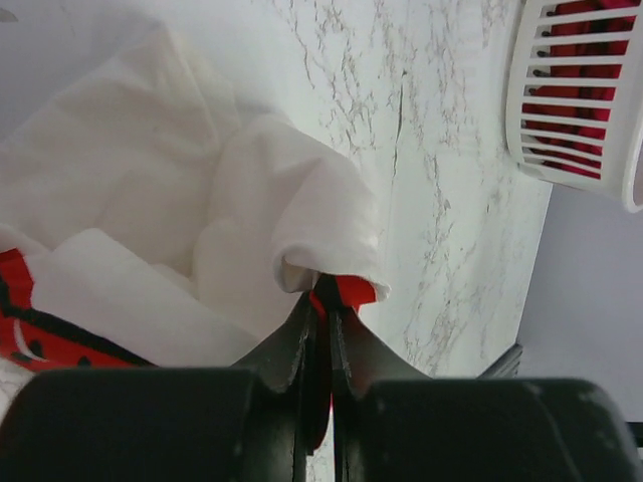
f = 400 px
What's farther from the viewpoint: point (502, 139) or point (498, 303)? point (498, 303)
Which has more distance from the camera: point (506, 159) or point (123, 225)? point (506, 159)
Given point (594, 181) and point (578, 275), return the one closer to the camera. point (594, 181)
